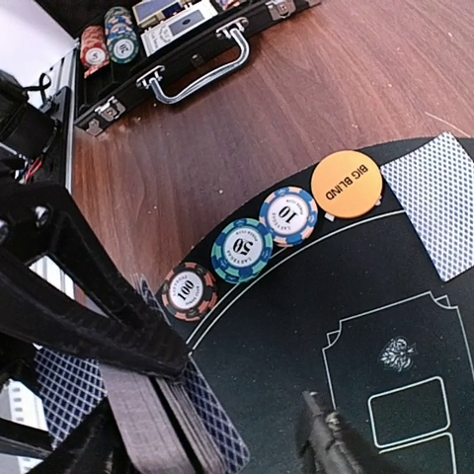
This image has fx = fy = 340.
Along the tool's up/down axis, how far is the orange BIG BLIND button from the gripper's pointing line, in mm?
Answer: 36 mm up
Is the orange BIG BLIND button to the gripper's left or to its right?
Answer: right
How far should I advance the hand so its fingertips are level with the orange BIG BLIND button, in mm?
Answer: approx. 141 mm
